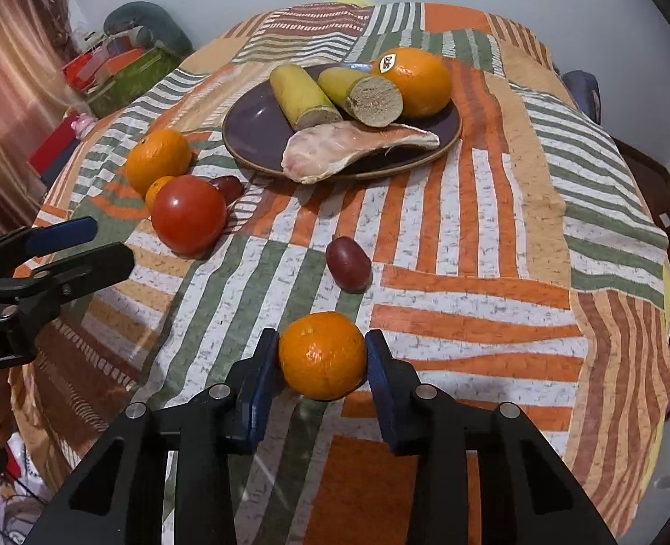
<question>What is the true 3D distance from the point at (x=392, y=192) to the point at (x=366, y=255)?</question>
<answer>4.8 centimetres</answer>
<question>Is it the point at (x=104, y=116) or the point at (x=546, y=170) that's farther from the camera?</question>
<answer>The point at (x=104, y=116)</answer>
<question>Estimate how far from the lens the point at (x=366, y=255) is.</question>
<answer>14.5 centimetres</answer>
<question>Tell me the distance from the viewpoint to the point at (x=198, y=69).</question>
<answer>34.7 centimetres</answer>
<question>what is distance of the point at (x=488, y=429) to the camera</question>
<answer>6.4 centimetres</answer>
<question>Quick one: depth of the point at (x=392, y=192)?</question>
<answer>16.6 centimetres</answer>
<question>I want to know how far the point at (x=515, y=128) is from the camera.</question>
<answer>18.6 centimetres</answer>
